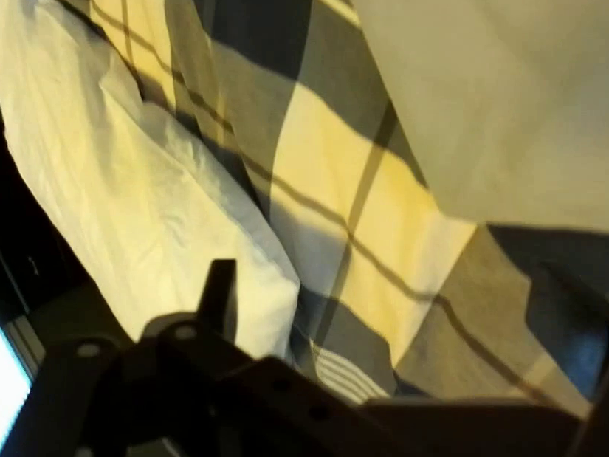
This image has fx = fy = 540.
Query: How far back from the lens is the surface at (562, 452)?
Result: Somewhere near 8.6 centimetres.
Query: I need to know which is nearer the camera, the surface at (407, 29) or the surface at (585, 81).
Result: The surface at (585, 81), by the look of it.
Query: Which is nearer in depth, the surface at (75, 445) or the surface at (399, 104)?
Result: I'd say the surface at (75, 445).
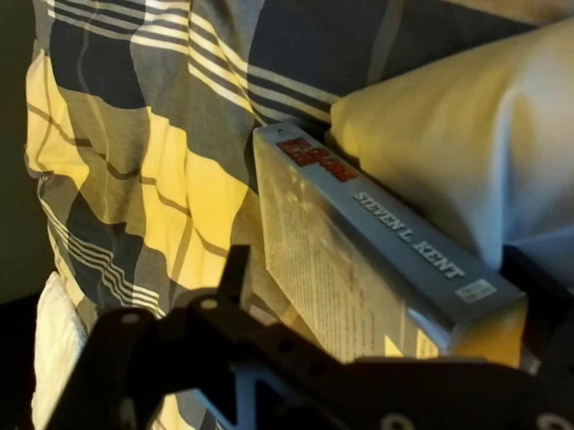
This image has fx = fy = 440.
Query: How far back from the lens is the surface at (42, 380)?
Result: Somewhere near 72.9 centimetres.
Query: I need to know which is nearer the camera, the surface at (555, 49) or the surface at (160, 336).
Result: The surface at (160, 336), by the look of it.
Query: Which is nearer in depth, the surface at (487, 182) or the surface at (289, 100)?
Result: I'd say the surface at (487, 182).
